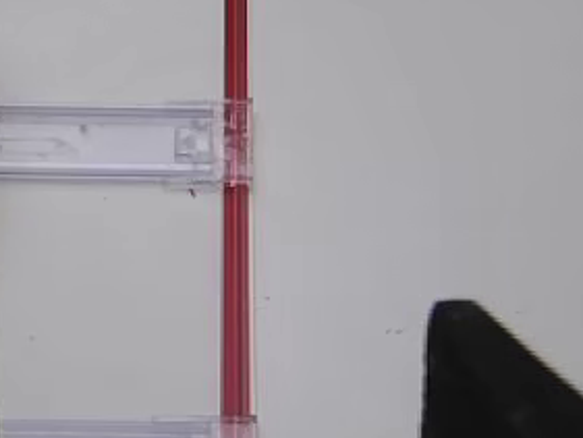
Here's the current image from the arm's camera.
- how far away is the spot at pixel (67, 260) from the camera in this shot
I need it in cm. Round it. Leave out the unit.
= 39
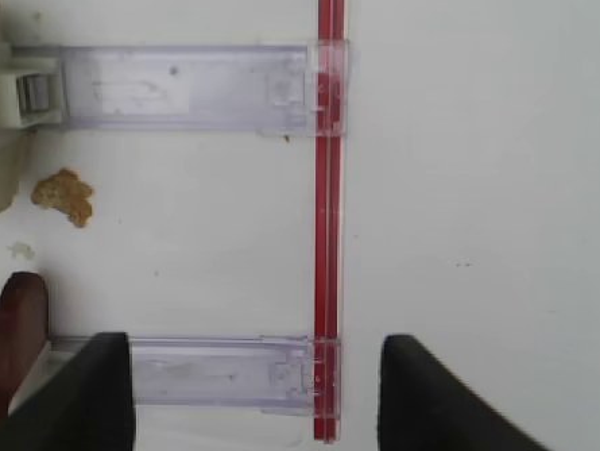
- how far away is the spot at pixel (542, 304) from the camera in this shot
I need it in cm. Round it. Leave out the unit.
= 30
